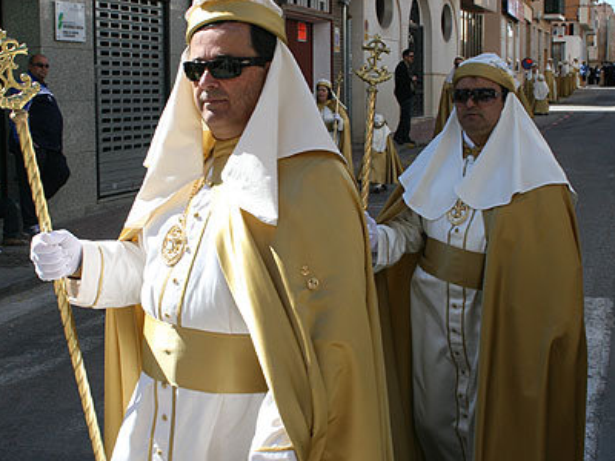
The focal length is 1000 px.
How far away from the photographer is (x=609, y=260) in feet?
33.1

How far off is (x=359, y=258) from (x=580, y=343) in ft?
4.81

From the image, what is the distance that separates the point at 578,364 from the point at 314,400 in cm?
159

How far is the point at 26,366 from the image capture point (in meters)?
6.38

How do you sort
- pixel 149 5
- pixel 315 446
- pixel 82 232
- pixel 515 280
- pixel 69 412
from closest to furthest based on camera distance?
1. pixel 315 446
2. pixel 515 280
3. pixel 69 412
4. pixel 82 232
5. pixel 149 5

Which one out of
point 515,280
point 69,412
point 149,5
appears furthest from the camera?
point 149,5

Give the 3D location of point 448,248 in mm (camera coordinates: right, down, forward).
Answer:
(531, 66, 3792)

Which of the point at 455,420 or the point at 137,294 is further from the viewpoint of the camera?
the point at 455,420

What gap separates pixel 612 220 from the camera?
1242 cm

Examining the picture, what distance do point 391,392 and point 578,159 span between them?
16.6 metres

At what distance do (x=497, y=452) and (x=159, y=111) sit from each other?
11.3 m

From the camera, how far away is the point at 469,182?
3763 millimetres

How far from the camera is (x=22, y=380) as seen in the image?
240 inches

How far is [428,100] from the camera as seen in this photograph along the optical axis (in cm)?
3038

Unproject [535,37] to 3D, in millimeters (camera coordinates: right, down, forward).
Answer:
(13553, -11461, 59275)

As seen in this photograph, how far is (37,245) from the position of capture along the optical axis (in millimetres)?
2799

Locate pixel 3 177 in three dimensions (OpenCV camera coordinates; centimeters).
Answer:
(-352, -61, 1146)

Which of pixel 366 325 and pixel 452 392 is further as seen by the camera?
pixel 452 392

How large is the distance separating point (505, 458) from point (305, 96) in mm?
1697

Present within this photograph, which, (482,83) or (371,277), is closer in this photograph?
(371,277)

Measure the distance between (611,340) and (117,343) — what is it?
5129 millimetres

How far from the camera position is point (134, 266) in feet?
9.37

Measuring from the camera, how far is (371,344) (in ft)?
8.46
